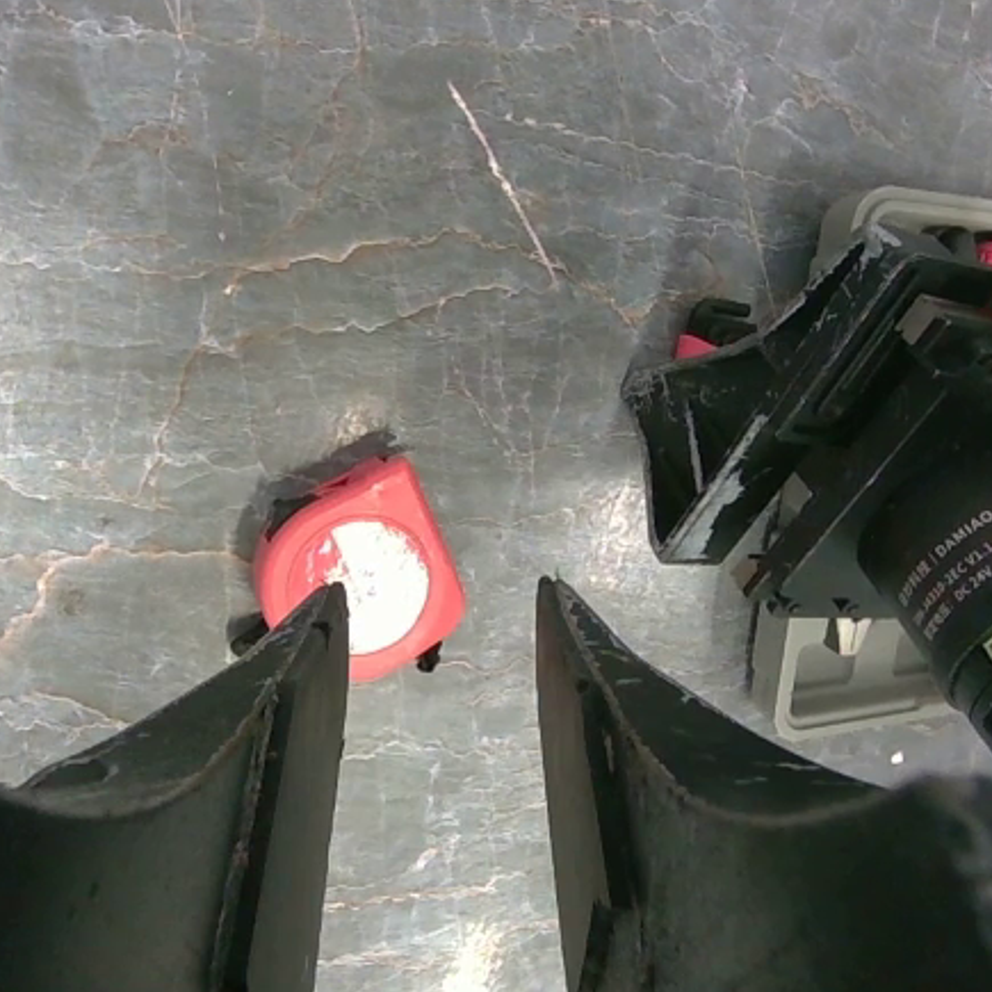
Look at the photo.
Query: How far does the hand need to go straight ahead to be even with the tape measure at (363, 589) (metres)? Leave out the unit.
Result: 0.067
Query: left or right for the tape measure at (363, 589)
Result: left
